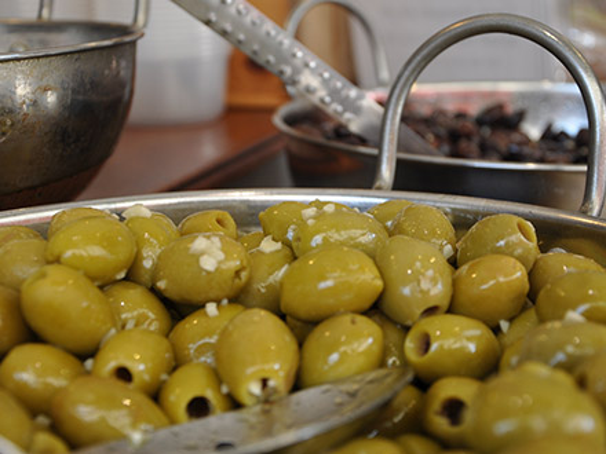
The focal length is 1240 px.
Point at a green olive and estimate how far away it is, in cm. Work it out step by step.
Pixel: (103, 412)
Edge pixels: (51, 409), (165, 416)
Apparent span = √((165 − 51)² + (416 − 409)²) = 114 px
Physical span ≈ 2.8 cm
Distance = focal length × physical span / apparent span = 1240 × 2.8 / 114 = 30.5 cm
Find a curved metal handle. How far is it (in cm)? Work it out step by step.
Pixel: (539, 39)
Edge pixels: (398, 77), (605, 113)
Apparent span = √((605 − 398)² + (113 − 77)²) = 210 px
Physical span ≈ 6.9 cm
Distance = focal length × physical span / apparent span = 1240 × 6.9 / 210 = 40.7 cm
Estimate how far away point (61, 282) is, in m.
0.328
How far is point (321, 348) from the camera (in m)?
0.326
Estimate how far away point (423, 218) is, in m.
0.378
